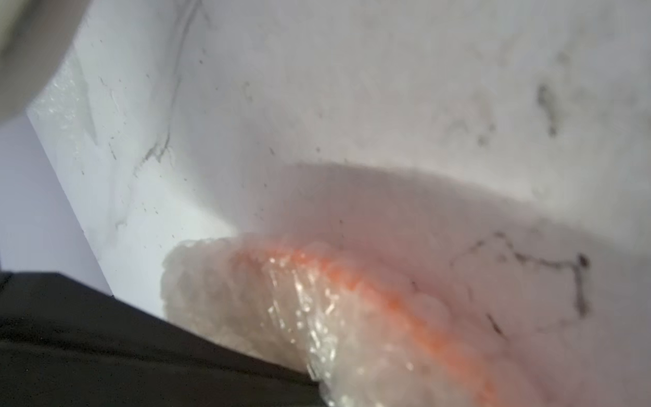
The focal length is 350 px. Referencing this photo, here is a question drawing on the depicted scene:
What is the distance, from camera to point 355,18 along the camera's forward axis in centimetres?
7.1

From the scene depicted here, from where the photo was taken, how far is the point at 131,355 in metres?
0.08

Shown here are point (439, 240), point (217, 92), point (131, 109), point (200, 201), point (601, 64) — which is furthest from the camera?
point (131, 109)

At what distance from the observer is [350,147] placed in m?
0.08

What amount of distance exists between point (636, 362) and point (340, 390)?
2.46 inches

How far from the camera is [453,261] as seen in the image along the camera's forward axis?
7.0cm

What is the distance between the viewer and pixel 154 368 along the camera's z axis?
0.08 metres

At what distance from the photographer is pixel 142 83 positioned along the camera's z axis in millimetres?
164

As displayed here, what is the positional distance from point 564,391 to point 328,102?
0.247 feet

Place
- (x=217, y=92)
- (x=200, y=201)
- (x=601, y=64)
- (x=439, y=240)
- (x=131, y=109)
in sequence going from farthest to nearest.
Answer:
1. (x=131, y=109)
2. (x=200, y=201)
3. (x=217, y=92)
4. (x=439, y=240)
5. (x=601, y=64)

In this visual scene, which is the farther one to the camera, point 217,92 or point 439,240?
point 217,92

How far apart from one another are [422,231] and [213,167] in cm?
9.4

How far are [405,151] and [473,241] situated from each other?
0.071ft

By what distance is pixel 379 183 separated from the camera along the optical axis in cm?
7.8

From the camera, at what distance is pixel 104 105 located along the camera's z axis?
0.710ft

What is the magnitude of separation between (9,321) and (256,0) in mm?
80

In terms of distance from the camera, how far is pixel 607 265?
0.161 ft

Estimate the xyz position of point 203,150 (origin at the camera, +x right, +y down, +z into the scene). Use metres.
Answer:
(-0.044, -0.017, 0.141)

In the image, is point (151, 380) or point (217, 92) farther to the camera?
point (217, 92)

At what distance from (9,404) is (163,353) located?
0.95 inches

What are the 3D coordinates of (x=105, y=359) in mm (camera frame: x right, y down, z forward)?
(-44, 30, 76)

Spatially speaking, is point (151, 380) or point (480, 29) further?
point (151, 380)

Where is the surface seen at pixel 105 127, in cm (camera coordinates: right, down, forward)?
(-12.6, -4.0, 23.2)
